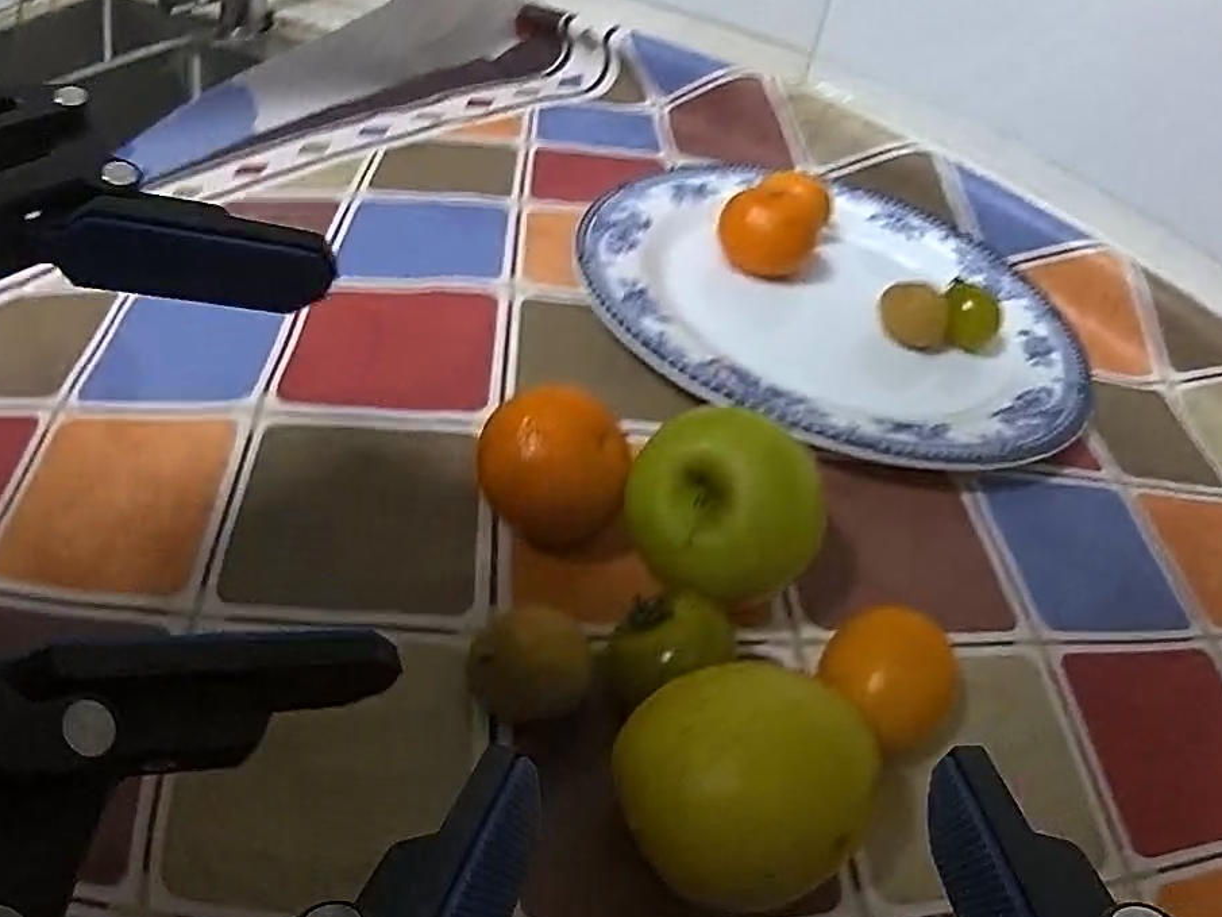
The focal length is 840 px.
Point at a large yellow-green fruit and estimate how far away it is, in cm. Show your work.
Pixel: (747, 775)
Edges: (645, 854), (851, 707)
Size in the image = sqrt((851 - 645)^2 + (854 - 707)^2) = 253 px
Physical size ≈ 4.6 cm
Distance from the camera = focal length * physical size / size in the image = 840 * 4.6 / 253 = 15.3 cm
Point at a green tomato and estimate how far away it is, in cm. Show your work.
Pixel: (671, 635)
Edges: (602, 671), (722, 611)
Size in the image = sqrt((722 - 602)^2 + (671 - 611)^2) = 134 px
Physical size ≈ 3.0 cm
Distance from the camera = focal length * physical size / size in the image = 840 * 3.0 / 134 = 18.8 cm
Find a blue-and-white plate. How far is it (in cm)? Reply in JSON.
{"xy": [800, 349], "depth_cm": 30.6}
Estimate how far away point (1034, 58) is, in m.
0.362
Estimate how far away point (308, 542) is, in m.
0.199
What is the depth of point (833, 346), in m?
0.314
